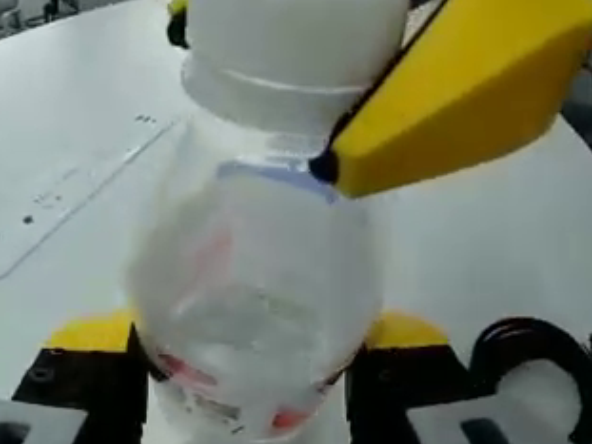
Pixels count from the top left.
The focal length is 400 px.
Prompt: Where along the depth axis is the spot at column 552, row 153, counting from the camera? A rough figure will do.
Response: Roughly 46 cm

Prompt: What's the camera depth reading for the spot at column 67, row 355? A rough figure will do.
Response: Roughly 8 cm

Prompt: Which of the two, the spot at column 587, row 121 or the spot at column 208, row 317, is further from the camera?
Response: The spot at column 587, row 121

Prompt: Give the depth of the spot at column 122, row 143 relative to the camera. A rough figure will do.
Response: Roughly 37 cm

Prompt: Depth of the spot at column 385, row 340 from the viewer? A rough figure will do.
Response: Roughly 10 cm

